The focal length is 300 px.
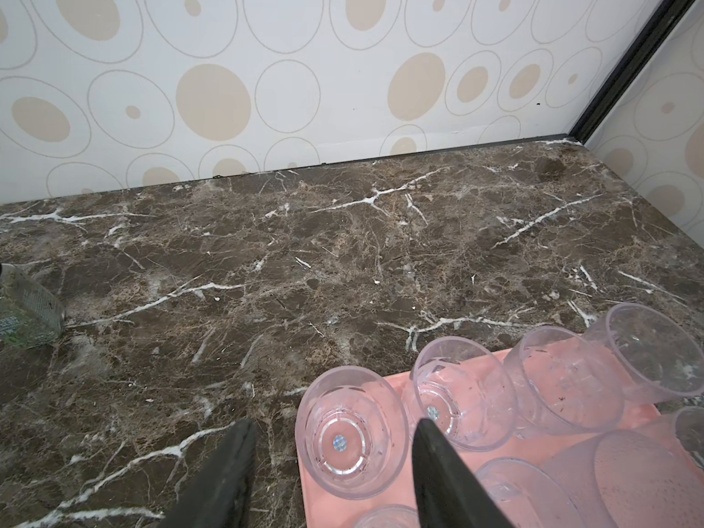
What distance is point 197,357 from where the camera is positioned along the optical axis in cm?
32.8

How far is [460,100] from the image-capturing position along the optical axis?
0.585 meters

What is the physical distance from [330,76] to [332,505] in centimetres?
51.6

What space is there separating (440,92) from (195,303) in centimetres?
51.9

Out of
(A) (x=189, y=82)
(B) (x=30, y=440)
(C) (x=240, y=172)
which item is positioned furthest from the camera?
(C) (x=240, y=172)

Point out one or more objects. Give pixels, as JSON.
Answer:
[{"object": "clear ribbed tumbler", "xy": [347, 431]}]

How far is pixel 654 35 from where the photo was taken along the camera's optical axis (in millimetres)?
582

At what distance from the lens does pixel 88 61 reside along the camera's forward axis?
35.9 cm

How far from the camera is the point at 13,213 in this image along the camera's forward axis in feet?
1.332

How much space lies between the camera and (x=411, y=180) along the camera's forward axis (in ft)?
1.785

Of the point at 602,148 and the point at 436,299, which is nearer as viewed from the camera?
the point at 436,299

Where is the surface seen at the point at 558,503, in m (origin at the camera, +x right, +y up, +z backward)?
(0.143, -0.156, -0.222)

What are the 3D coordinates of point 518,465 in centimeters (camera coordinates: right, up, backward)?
(11.8, -13.4, -22.6)

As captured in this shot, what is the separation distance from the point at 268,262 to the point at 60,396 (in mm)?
251

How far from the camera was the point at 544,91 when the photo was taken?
629mm

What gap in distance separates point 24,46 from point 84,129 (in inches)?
3.87

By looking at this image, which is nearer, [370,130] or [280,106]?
[280,106]

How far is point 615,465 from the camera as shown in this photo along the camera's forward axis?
0.226m
